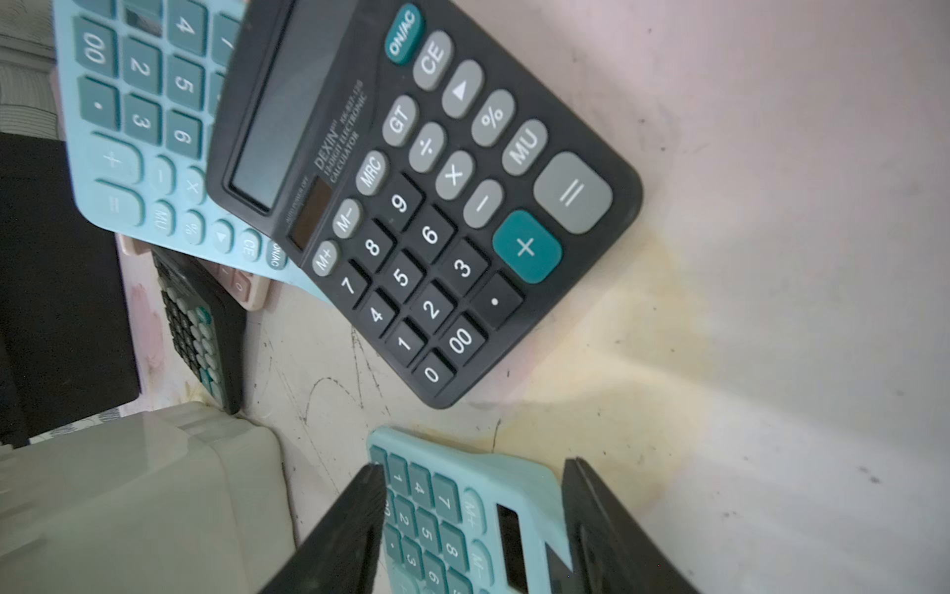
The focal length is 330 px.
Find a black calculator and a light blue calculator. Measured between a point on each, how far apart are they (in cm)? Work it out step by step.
Black calculator: at (420, 174), depth ≈ 12.4 cm
Light blue calculator: at (143, 52), depth ≈ 14.3 cm
Offset in the image plane ≈ 13.4 cm
Depth offset = 14.3 − 12.4 = 1.9 cm
Straight-line distance = √(offset in the image plane² + depth offset²) = √(13.4² + 1.9²) = 13.5 cm
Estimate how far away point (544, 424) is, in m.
0.140
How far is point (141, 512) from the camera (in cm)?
19.2
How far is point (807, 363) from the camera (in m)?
0.094
